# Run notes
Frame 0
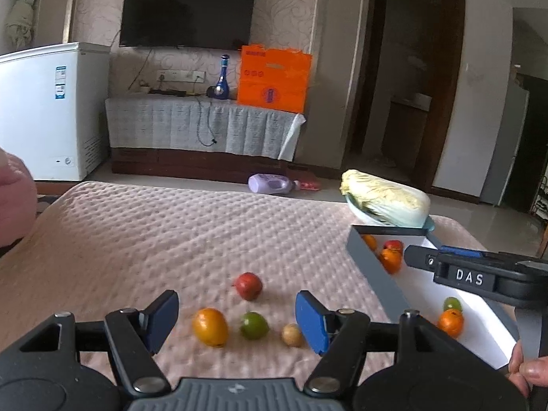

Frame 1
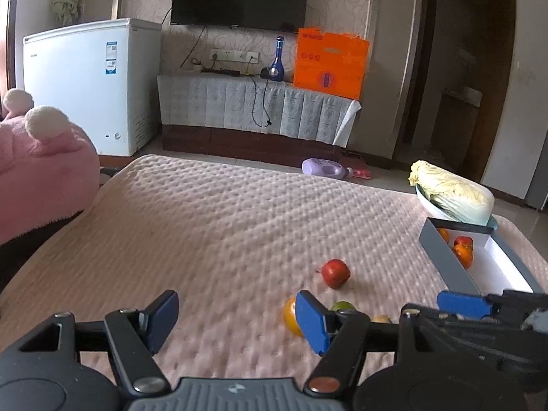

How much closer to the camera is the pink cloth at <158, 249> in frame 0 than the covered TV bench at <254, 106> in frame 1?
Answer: 126.9 cm
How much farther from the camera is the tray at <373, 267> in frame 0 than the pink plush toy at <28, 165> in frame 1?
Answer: 9.2 cm
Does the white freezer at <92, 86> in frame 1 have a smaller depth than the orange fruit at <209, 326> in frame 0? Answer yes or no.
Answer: no
